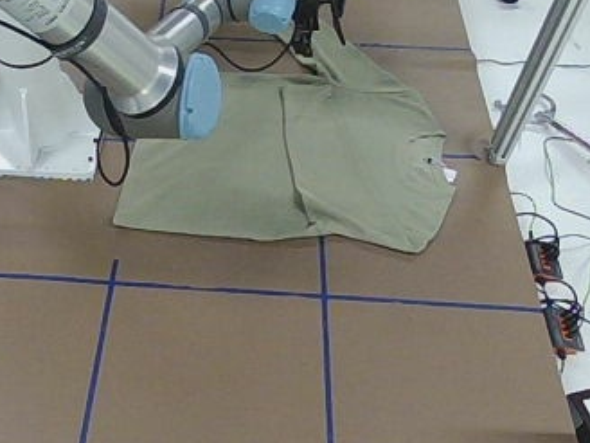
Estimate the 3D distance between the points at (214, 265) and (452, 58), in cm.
88.5
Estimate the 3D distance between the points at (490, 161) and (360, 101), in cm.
32.6
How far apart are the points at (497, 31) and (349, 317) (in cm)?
121.6
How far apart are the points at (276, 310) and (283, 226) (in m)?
0.20
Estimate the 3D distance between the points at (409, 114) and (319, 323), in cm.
63.3
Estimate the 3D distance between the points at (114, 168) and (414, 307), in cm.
68.7
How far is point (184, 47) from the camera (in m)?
1.15
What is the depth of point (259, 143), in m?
1.47
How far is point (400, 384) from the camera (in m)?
1.13
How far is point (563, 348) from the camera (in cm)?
127.1
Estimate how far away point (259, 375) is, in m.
1.14
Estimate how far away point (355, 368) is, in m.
1.15
